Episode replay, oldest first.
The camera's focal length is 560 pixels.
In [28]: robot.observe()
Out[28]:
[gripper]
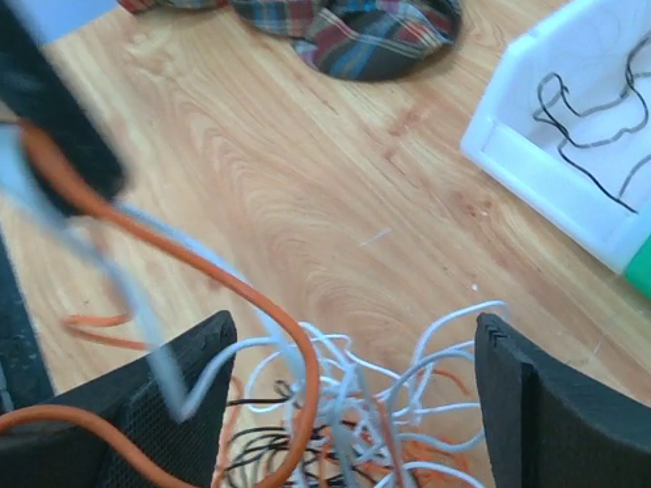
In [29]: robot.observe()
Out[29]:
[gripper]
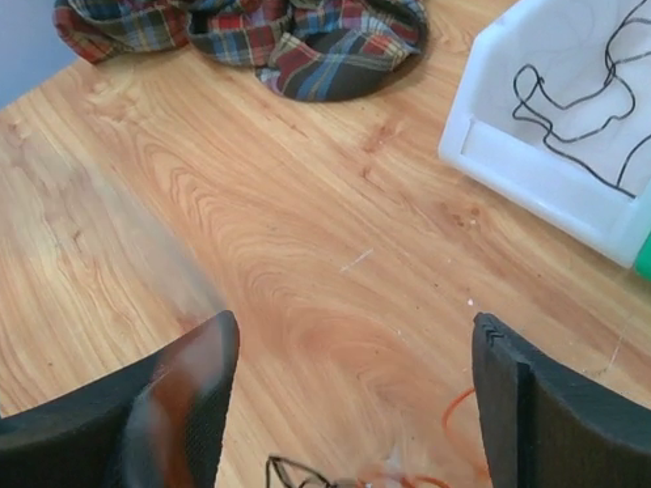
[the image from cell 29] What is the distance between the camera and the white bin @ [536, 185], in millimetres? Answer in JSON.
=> {"result_mm": 267}
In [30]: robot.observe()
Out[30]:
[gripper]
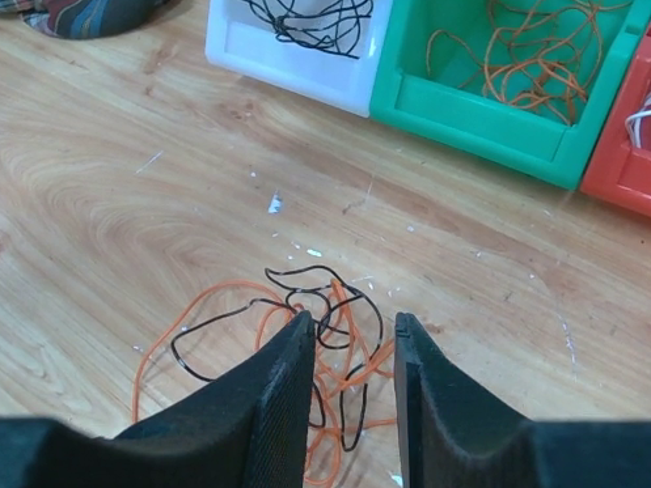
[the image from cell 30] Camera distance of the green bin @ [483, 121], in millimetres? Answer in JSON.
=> {"result_mm": 285}
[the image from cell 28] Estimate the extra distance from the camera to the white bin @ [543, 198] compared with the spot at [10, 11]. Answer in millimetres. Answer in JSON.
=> {"result_mm": 226}
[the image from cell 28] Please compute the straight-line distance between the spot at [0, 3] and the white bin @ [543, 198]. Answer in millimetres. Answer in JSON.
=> {"result_mm": 276}
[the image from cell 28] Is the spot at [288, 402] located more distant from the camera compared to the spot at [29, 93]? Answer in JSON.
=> {"result": true}
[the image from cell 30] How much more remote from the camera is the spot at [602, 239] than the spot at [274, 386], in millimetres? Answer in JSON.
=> {"result_mm": 188}
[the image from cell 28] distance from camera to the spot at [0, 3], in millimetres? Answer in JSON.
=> {"result_mm": 71}
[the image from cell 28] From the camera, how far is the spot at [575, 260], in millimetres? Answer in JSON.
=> {"result_mm": 309}
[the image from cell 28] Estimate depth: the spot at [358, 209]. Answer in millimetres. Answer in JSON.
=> {"result_mm": 368}
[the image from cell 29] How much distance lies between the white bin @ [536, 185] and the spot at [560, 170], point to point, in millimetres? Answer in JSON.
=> {"result_mm": 14}
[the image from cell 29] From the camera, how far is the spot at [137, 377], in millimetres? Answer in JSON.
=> {"result_mm": 101}
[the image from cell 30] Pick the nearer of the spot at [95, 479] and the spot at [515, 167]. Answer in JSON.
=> {"result": "spot at [95, 479]"}
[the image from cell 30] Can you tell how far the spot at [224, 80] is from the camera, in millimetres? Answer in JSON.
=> {"result_mm": 397}
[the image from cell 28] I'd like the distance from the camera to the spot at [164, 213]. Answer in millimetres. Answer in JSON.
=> {"result_mm": 408}
